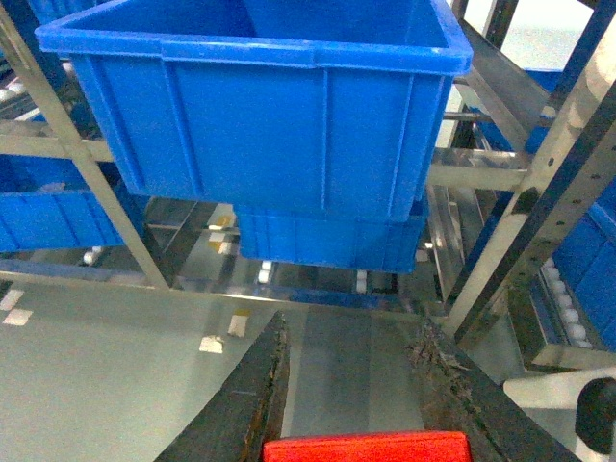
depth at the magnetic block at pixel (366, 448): 6.2 centimeters
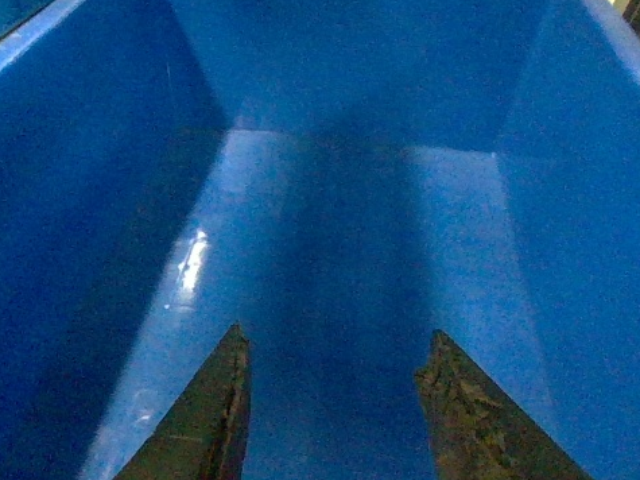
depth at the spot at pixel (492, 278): 40.9 centimeters
